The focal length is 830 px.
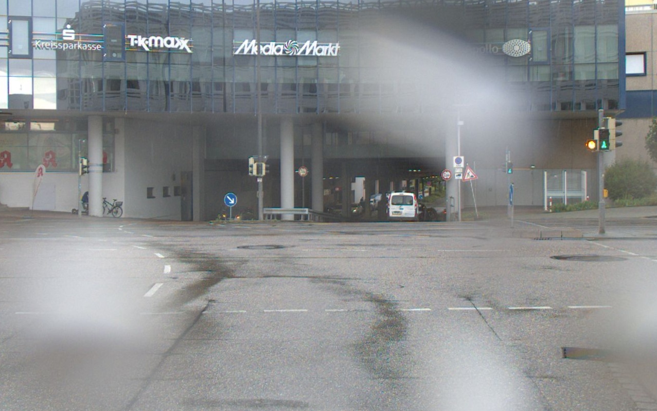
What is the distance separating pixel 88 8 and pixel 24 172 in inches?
402

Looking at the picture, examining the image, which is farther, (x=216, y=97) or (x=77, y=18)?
(x=216, y=97)

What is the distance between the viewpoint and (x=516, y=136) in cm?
5532

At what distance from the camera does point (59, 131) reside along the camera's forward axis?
1861 inches

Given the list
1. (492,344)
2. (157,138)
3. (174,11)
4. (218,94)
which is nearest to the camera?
(492,344)

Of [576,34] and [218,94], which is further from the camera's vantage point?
[576,34]

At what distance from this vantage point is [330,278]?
1287 cm

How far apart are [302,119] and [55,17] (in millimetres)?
16759

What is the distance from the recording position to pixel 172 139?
183 ft

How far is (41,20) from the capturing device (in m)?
41.9

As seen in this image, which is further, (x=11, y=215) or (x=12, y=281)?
(x=11, y=215)

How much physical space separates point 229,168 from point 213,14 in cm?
2359

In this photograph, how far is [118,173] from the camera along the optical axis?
4876 centimetres

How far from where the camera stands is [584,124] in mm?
54370

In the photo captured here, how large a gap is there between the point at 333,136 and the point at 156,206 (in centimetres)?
1327

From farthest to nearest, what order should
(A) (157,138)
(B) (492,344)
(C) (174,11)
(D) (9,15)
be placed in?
(A) (157,138) → (C) (174,11) → (D) (9,15) → (B) (492,344)

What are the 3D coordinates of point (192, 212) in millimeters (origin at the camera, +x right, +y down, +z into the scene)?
(-9790, 535, 59419)

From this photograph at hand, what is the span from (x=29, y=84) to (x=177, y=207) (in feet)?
54.7

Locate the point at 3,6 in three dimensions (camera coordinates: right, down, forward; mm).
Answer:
(-16613, -9674, 41224)

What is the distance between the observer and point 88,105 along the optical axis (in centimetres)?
4279

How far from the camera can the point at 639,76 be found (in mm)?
53520

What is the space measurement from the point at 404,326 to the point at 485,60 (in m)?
41.1

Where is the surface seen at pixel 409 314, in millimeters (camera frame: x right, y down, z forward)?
(885, 1138, 9234)
